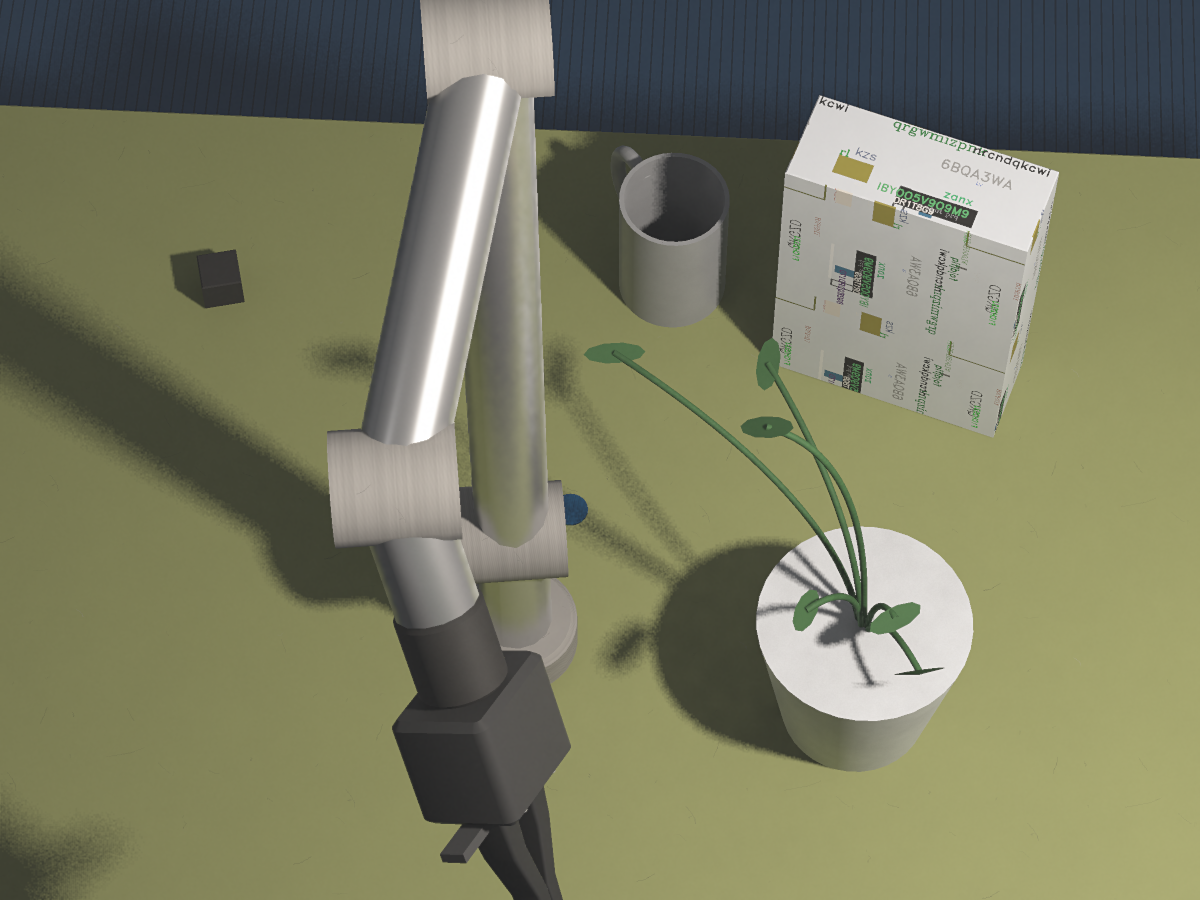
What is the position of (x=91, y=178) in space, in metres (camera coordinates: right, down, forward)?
(-0.342, -0.183, 2.519)

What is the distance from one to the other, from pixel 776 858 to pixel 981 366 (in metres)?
0.337

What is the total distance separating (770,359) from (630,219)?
0.909 feet

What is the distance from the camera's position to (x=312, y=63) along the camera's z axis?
12.018 feet

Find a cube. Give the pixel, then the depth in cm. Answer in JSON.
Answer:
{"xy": [220, 278], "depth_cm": 245.0}

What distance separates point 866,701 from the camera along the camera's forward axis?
2203 mm

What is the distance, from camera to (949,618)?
2229mm

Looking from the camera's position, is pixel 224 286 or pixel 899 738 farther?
pixel 224 286

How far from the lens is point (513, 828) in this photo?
190.9 centimetres

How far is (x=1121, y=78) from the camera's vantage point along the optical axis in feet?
11.985

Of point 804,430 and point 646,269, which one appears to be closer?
point 804,430

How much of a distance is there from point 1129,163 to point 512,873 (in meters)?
0.831

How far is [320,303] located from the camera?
2472mm

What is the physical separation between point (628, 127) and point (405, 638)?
181.6 cm

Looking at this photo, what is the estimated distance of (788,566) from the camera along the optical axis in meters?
2.246

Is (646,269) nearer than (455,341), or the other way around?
(455,341)

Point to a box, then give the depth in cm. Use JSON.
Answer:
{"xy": [909, 264], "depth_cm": 228.3}

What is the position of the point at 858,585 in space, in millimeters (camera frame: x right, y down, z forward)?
(152, 80, 2206)

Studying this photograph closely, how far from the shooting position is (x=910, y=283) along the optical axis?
7.550ft
